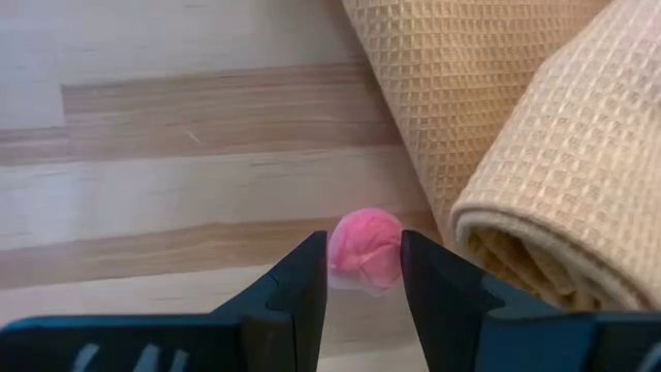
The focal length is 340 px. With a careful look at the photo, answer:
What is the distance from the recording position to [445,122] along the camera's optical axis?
118 millimetres

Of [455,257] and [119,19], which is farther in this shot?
[119,19]

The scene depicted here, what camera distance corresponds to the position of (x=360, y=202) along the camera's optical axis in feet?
0.46

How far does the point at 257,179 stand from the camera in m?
0.13

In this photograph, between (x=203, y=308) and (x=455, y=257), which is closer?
(x=455, y=257)

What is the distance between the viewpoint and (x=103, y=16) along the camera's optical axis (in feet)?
0.39

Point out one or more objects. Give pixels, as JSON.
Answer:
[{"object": "tan cloth", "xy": [496, 123]}]

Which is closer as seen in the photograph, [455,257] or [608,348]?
[608,348]

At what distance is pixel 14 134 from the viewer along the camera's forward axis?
12.0 cm

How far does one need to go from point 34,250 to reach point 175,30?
9.8cm

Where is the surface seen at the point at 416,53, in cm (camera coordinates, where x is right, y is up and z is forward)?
(2.6, 4.5, 11.0)

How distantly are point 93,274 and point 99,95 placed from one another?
6.8cm

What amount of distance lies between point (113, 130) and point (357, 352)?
13.4cm

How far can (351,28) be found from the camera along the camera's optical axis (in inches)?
5.12

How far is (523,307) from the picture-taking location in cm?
6.0

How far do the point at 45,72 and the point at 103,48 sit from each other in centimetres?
2.2

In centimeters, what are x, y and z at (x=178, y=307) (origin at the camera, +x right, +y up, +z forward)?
(-6.5, -4.8, 13.6)

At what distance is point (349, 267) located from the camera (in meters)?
0.12
